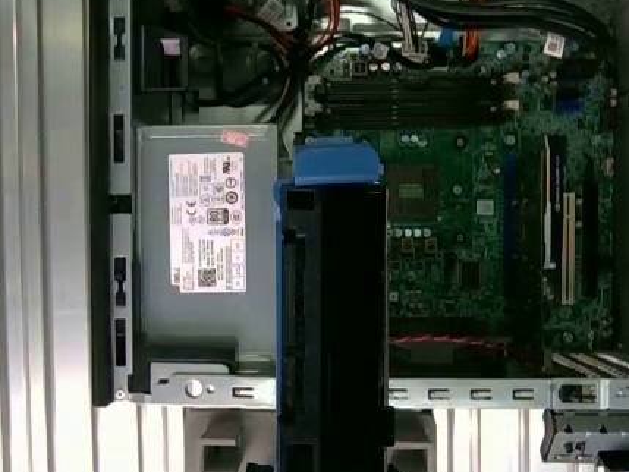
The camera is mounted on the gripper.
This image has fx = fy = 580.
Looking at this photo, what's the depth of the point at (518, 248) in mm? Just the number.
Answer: 430
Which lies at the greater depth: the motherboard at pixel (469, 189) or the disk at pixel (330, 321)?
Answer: motherboard
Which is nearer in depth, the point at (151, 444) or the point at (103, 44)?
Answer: point at (103, 44)
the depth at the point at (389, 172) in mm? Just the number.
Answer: 457
